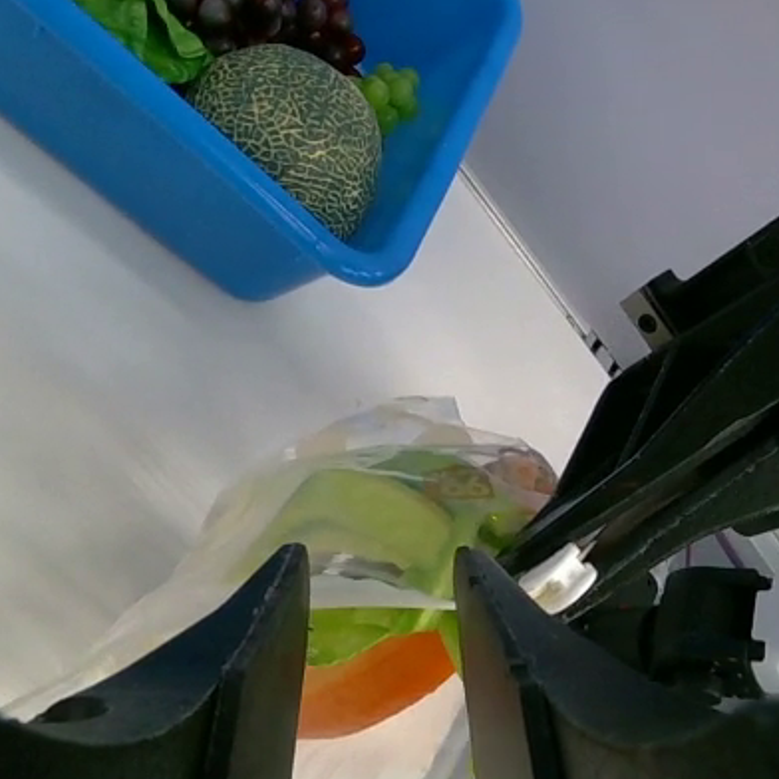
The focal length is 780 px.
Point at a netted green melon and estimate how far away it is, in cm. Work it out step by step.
Location: (281, 102)
Edges: (227, 53), (374, 187)
Size in pixels = √((374 − 227)² + (187 − 53)²) = 199 px
Actual size ≈ 10.1 cm
Depth = focal length × actual size ÷ size in pixels = 780 × 10.1 ÷ 199 = 39.6 cm
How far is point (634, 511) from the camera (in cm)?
17.7
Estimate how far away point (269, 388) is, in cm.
48.8
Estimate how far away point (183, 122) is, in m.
0.345
